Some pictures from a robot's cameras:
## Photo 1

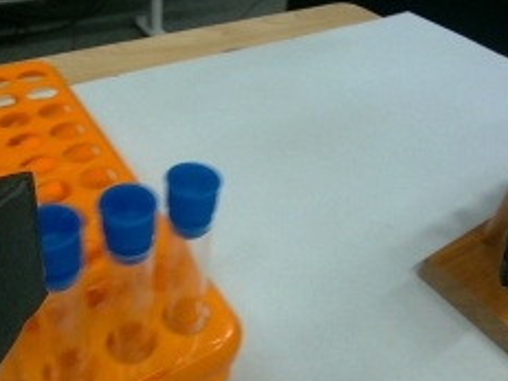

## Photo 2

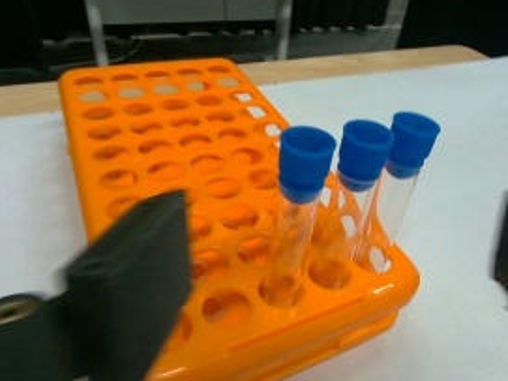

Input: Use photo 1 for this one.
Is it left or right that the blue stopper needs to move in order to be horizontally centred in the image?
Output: right
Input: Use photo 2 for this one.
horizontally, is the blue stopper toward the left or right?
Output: right
